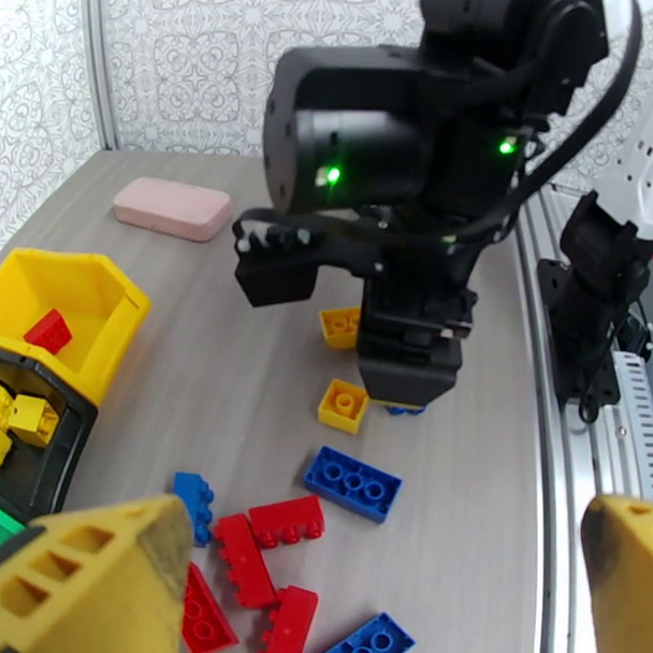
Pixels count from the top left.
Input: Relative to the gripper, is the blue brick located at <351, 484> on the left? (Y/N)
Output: Y
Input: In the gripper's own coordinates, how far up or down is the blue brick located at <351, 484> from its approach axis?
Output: down: 0.167 m
